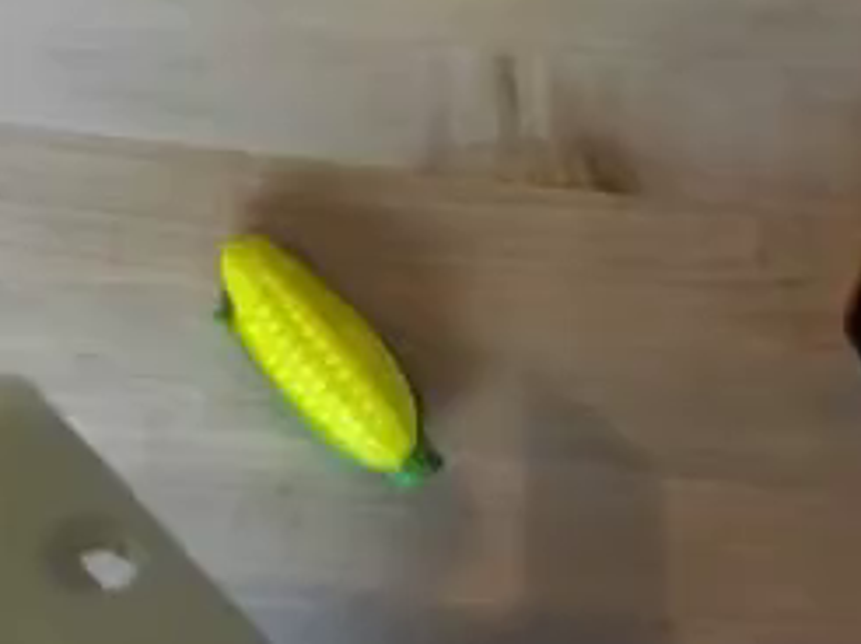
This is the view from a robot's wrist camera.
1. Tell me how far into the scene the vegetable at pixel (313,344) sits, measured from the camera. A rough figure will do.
376 mm
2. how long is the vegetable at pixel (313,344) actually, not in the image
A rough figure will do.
94 mm
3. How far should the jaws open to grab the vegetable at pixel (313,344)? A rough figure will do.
31 mm
